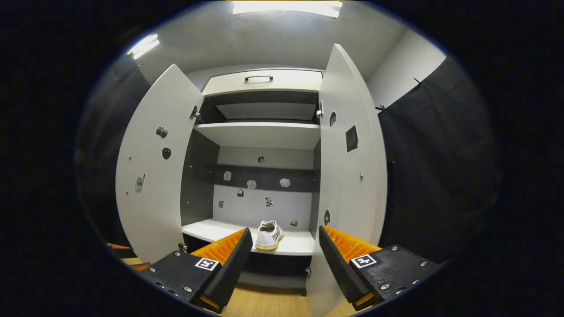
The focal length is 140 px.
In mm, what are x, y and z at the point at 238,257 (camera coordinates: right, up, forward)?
(-38, -93, 90)

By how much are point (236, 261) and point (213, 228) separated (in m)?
0.529

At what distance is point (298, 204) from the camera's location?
26.49 inches

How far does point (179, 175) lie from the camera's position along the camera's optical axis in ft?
1.274

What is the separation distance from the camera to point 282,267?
0.460 m

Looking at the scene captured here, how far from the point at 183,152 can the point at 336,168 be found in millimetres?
475

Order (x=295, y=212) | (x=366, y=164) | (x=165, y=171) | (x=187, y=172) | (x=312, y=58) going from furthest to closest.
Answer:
(x=312, y=58) > (x=295, y=212) > (x=187, y=172) > (x=165, y=171) > (x=366, y=164)

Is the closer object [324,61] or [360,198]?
[360,198]

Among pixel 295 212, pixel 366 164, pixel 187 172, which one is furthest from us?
pixel 295 212

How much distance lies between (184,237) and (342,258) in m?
0.564

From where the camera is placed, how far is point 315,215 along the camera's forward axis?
1.778 ft

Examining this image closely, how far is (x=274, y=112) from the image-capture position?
0.618 metres

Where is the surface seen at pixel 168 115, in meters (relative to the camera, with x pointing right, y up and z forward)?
(-0.340, 0.158, 0.290)

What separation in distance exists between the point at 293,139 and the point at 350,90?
38.7cm

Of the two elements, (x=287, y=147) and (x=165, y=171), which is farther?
(x=287, y=147)

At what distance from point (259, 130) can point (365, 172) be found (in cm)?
39.4

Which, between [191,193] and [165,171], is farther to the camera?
[191,193]

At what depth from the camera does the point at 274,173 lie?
0.709 metres

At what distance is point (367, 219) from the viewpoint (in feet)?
0.431

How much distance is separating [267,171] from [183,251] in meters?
0.585

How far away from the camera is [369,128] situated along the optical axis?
0.149m

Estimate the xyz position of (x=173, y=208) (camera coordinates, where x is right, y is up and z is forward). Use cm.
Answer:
(-36.6, -17.6, 34.3)

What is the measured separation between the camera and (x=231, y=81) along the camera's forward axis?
1.490 ft
